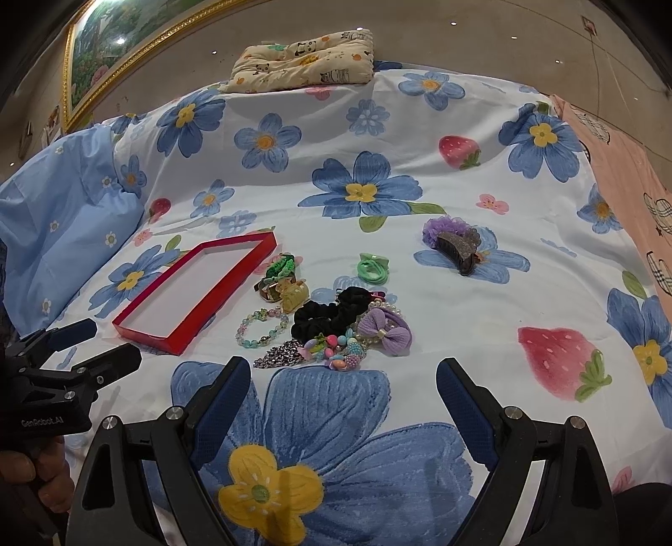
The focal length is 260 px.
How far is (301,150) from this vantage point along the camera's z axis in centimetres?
60.1

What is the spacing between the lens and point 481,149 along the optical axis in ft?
1.71

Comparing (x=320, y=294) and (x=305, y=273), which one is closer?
(x=320, y=294)

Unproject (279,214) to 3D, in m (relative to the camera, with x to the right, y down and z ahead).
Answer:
(-0.142, -0.168, 0.563)

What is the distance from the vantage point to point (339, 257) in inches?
15.42

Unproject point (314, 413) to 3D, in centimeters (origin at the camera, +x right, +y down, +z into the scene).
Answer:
(-2.0, 9.3, 17.7)

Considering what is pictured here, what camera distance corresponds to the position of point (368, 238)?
16.85 inches

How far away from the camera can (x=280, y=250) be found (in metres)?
0.45

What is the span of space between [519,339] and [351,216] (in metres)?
0.40

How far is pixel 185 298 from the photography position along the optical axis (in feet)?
1.25

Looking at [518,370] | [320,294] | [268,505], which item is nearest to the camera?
[268,505]

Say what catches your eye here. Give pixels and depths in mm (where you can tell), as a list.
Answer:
- lilac bow [384, 332]: 235 mm
- green hair ties [373, 266]
- purple ruffle scrunchie [439, 230]: 390 mm
- panda-print pillow [302, 59]
- silver chain [279, 354]
- black scrunchie [332, 317]: 276 mm

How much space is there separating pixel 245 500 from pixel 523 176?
744 mm

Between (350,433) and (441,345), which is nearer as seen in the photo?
(350,433)

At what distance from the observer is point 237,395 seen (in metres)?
0.09

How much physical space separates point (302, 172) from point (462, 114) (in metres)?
0.46

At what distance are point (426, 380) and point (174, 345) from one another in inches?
10.81

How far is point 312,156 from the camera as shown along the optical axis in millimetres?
604
